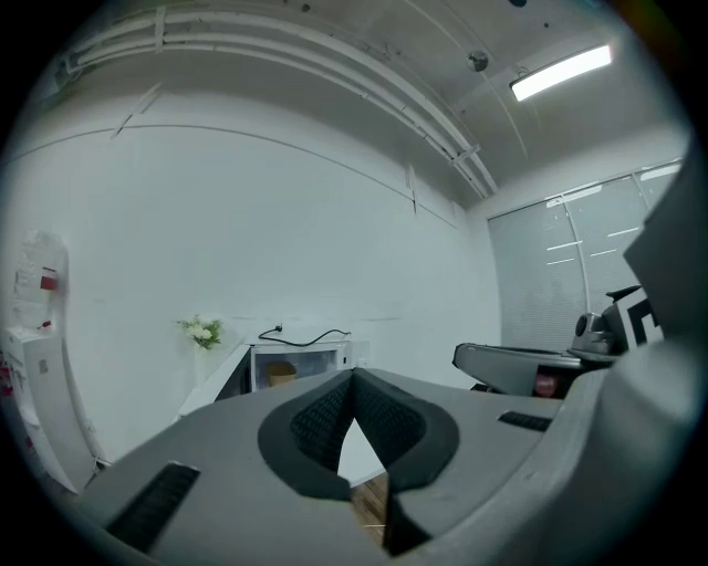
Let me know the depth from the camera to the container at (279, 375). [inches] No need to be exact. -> 24
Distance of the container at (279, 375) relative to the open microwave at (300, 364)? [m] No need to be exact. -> 0.17
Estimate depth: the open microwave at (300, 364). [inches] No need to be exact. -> 31
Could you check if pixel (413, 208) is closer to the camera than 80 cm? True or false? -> false
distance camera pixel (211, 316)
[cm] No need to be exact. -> 63
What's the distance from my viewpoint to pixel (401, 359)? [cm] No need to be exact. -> 117
